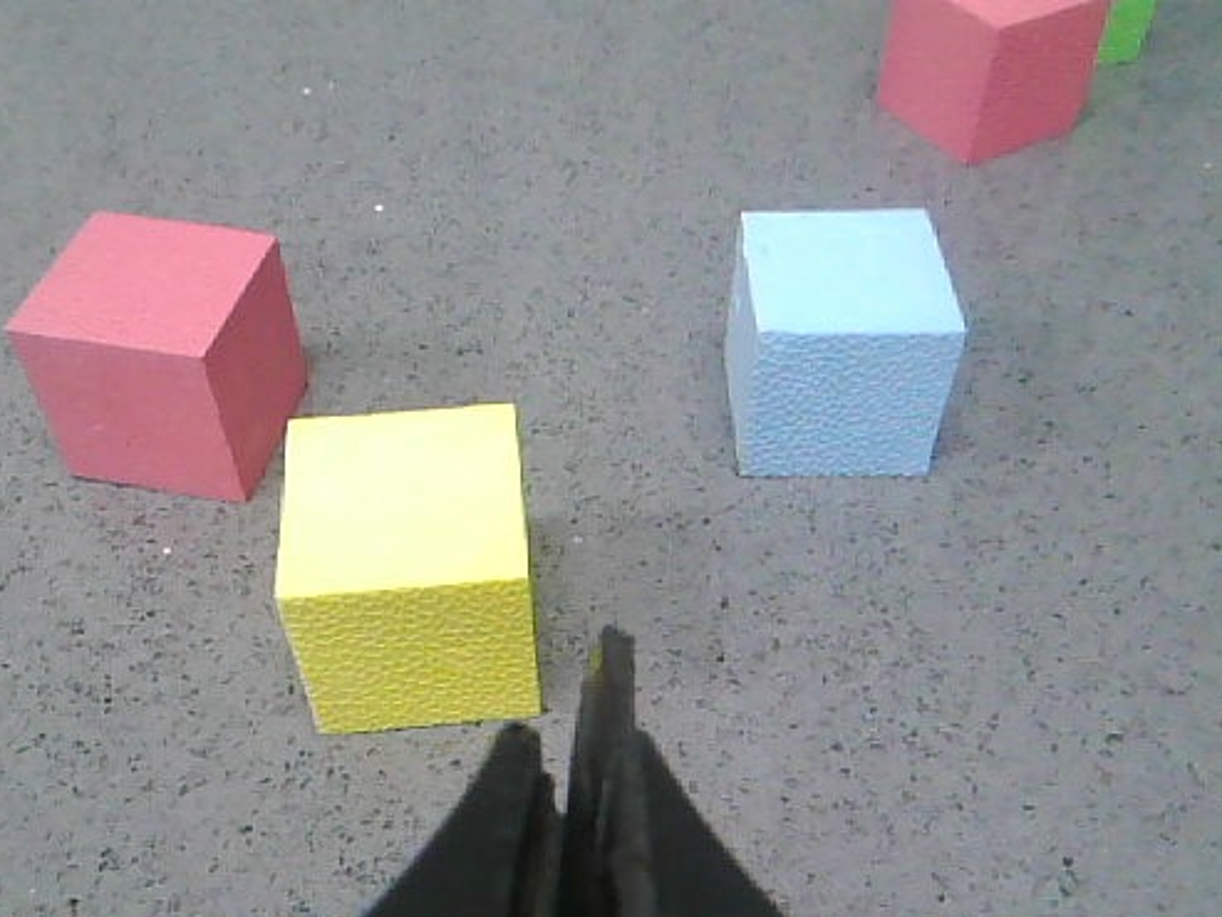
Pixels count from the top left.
The red cube at pixel (x=987, y=75) appears at a camera distance of 47.7 centimeters.
From the image, the width of the block at pixel (x=154, y=340) is estimated at 9.2 centimeters.
The distance from the camera to the block at pixel (x=154, y=340) is 34.1 centimeters.
